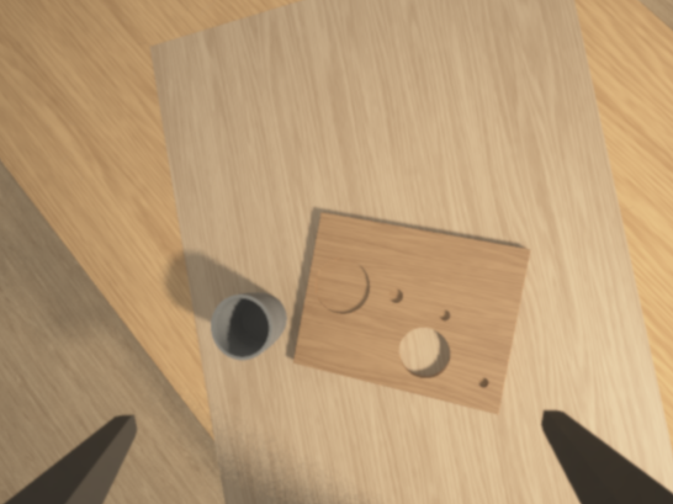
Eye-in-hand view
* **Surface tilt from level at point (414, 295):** 0 degrees
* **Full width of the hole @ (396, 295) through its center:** 13mm
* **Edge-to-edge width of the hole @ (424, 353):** 44mm
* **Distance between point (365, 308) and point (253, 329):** 111mm
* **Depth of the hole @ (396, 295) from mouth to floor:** 4mm
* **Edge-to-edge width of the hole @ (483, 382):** 8mm
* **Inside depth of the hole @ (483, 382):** 4mm
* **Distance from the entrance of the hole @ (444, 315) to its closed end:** 4mm
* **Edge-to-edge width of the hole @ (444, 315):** 10mm
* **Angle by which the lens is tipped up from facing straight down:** 11 degrees
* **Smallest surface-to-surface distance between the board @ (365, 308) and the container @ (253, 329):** 14mm
